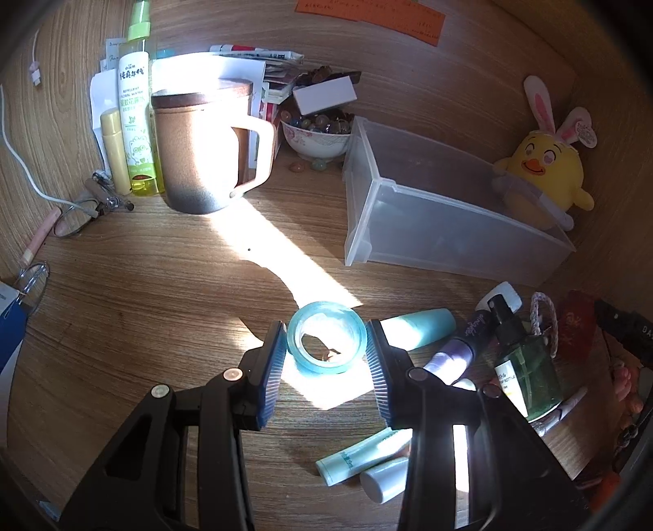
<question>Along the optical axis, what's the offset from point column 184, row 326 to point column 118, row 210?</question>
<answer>6 cm</answer>
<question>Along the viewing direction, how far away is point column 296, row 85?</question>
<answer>25 cm</answer>
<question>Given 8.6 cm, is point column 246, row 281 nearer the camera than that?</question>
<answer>No</answer>
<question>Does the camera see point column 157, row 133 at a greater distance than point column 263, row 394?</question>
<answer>Yes</answer>
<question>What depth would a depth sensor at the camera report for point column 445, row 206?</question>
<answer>15 cm</answer>
